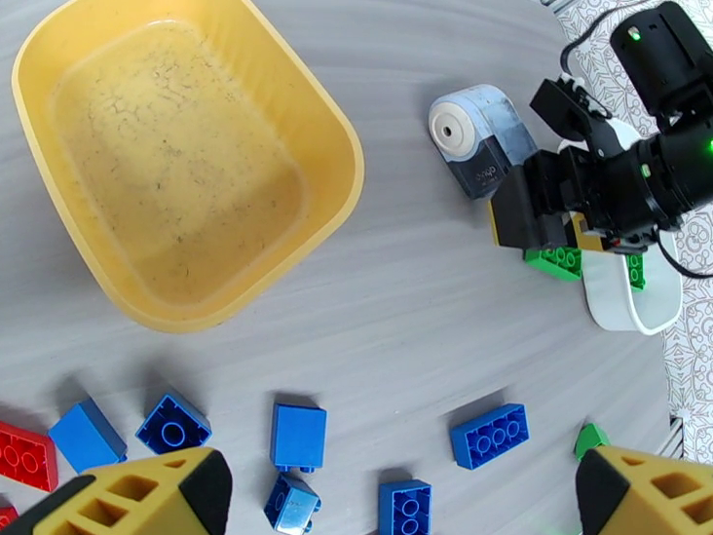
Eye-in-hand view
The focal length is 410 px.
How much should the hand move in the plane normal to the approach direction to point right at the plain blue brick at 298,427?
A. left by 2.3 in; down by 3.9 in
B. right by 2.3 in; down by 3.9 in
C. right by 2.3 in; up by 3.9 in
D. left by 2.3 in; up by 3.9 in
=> A. left by 2.3 in; down by 3.9 in
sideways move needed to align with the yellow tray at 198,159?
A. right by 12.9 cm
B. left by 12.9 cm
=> B. left by 12.9 cm
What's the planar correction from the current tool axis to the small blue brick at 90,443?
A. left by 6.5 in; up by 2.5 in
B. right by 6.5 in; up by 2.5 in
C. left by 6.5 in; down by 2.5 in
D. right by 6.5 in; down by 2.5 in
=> C. left by 6.5 in; down by 2.5 in
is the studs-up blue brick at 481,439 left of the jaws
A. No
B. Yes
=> A. No
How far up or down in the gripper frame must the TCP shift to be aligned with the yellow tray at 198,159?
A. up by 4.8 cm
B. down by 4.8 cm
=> A. up by 4.8 cm
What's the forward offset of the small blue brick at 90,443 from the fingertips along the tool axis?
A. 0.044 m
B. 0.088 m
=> A. 0.044 m
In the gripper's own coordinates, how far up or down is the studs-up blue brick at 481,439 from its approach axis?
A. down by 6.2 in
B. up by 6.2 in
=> A. down by 6.2 in
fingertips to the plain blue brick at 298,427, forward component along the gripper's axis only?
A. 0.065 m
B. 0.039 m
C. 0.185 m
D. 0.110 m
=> D. 0.110 m
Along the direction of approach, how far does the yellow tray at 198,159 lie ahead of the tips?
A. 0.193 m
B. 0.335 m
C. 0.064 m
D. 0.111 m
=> A. 0.193 m
